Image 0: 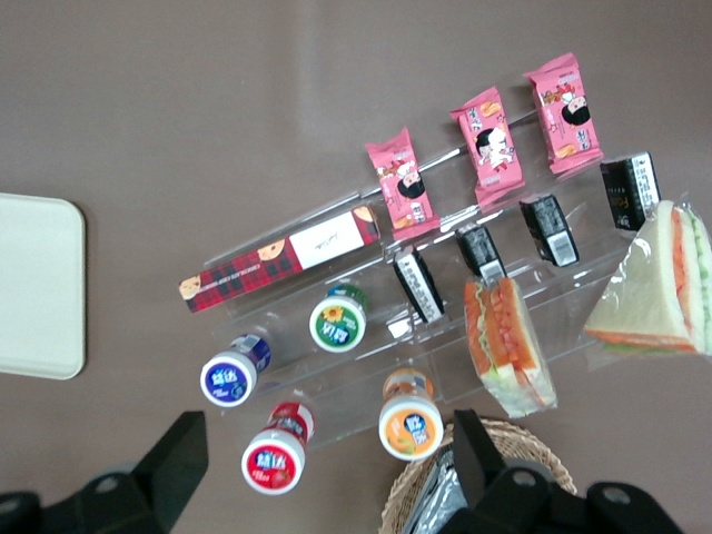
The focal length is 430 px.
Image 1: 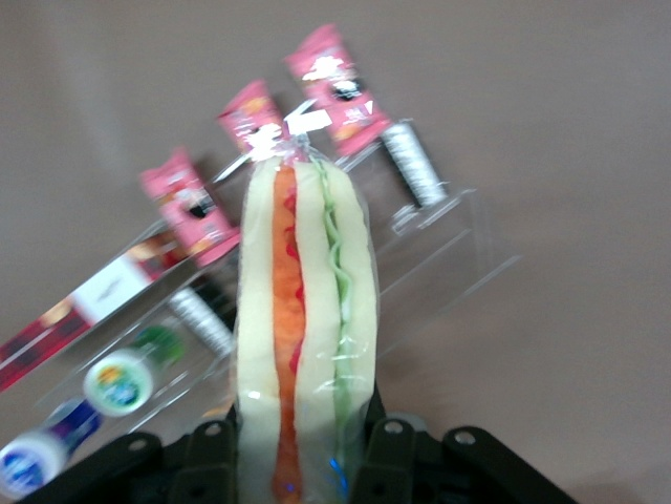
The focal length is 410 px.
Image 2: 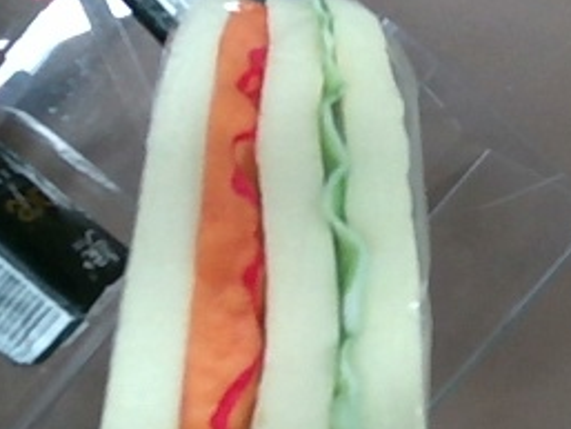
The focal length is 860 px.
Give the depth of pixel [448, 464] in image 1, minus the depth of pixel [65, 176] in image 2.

-26.2 centimeters

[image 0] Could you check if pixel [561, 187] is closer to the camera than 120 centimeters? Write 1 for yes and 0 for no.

1

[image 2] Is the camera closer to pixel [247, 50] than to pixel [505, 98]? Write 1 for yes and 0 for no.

1

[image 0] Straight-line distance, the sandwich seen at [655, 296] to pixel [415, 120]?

roughly 34.2 centimeters

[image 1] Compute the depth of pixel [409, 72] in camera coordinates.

roughly 46.0 centimeters

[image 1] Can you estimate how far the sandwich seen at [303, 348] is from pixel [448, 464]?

roughly 6.0 centimeters

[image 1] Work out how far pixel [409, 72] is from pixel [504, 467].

roughly 45.1 centimeters

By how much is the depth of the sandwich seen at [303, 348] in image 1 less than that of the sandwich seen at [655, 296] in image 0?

19.7 centimeters

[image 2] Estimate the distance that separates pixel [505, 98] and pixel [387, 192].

roughly 20.5 centimeters

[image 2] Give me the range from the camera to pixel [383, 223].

roughly 15.8 centimeters

